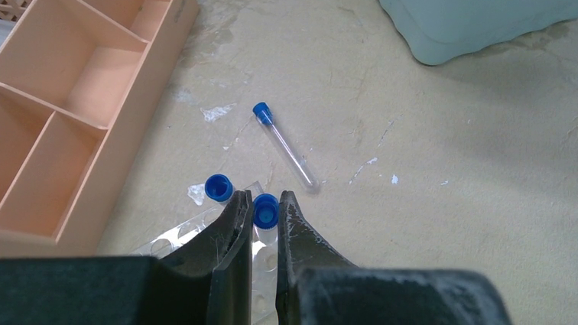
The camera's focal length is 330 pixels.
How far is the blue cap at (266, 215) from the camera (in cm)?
13.8
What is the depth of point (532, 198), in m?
0.239
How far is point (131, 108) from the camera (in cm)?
25.3
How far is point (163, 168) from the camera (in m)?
0.266
